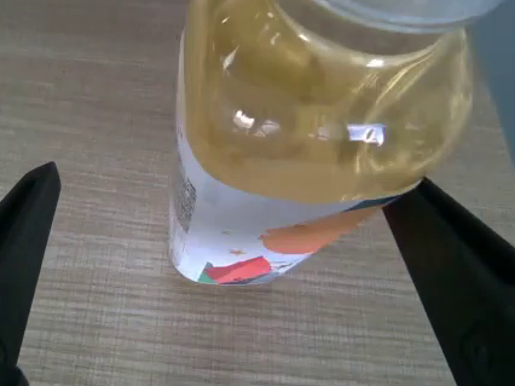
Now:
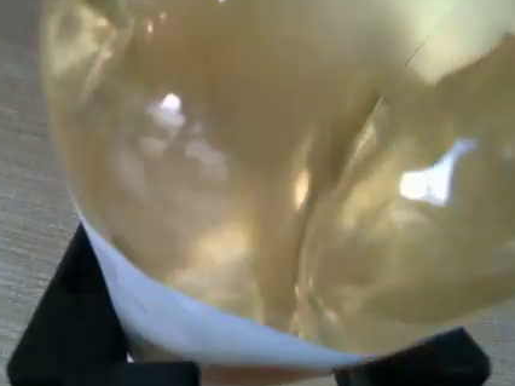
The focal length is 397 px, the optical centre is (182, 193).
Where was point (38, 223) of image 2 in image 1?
[80, 165]
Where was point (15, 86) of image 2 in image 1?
[47, 65]
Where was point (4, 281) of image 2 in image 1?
[61, 206]
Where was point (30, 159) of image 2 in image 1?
[68, 119]
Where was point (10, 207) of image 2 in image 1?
[58, 155]
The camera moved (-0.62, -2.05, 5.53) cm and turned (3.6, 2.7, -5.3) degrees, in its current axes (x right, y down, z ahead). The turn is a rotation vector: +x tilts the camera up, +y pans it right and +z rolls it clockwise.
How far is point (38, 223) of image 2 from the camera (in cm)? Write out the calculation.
Same point in image 1: (80, 165)
Lens distortion: small
Without the rotation = (80, 165) rotated by (-3.6, -2.7, 5.3) degrees = (62, 179)
Parallax in y = 179 - 223 = -44 px
Pixels from centre = 179 - 193 = -14 px
Depth = (focal length * move down - pixels from centre * move ahead) / parallax = (397 * (-2.05) - (-14) * 5.53) / (-44) = (-813.85 - (-77.42)) / (-44) = -736.43 / (-44) = 16.7 cm
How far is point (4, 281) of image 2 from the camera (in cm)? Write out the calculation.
Same point in image 1: (61, 206)
Lens distortion: small
Without the rotation = (61, 206) rotated by (-3.6, -2.7, 5.3) degrees = (38, 219)
Parallax in y = 219 - 281 = -62 px
Pixels from centre = 219 - 193 = 26 px
Depth = (focal length * move down - pixels from centre * move ahead) / parallax = (397 * (-2.05) - 26 * 5.53) / (-62) = (-813.85 - 143.78) / (-62) = -957.63 / (-62) = 15.4 cm
